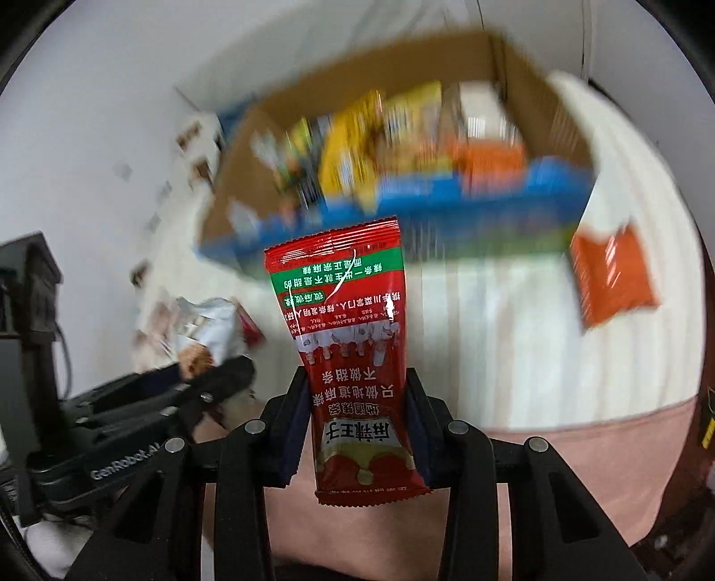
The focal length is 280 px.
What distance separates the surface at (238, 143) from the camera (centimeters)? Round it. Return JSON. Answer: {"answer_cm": 27}
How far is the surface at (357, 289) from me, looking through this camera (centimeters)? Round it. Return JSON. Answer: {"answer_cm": 10}
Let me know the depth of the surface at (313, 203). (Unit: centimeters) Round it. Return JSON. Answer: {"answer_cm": 29}
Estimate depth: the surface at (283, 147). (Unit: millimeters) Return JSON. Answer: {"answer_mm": 334}
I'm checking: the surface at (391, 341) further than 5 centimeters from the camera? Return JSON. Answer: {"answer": true}
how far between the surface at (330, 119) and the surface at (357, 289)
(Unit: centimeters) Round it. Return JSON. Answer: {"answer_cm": 32}
